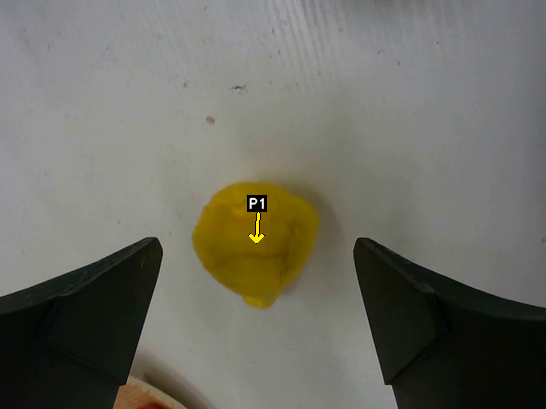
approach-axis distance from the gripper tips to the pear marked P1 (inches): 0.2
